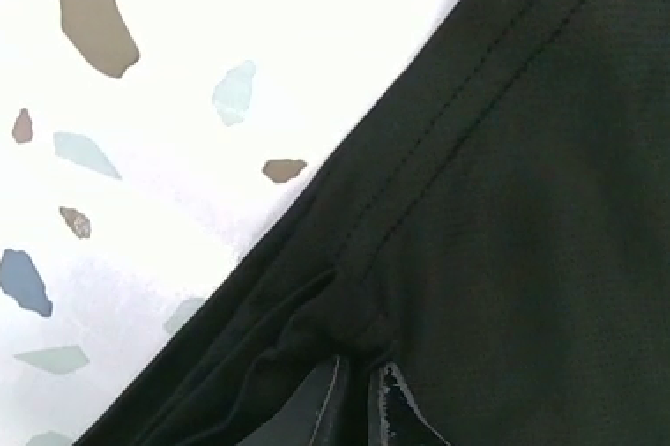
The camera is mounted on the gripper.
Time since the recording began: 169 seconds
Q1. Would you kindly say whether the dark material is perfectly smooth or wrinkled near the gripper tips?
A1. It is wrinkled and bunched up near the gripper tips.

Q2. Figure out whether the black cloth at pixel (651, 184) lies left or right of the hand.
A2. right

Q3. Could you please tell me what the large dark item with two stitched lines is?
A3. It is a piece of black or very dark cloth, possibly a garment.

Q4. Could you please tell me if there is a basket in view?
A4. No, there isn't.

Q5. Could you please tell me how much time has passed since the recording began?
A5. 169 seconds

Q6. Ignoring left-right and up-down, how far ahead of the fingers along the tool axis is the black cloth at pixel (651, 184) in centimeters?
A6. 3.0

